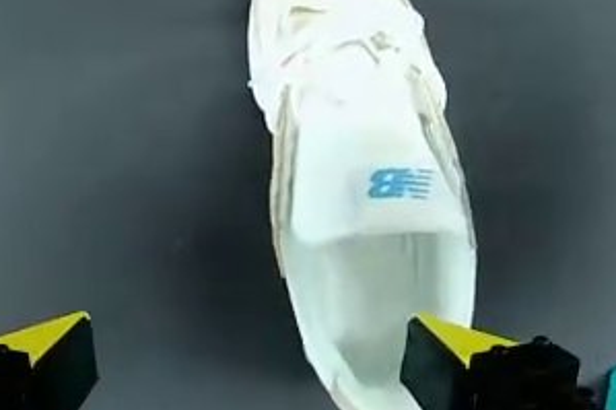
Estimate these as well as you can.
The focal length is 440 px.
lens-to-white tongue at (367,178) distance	144mm.
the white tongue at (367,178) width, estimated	53mm.
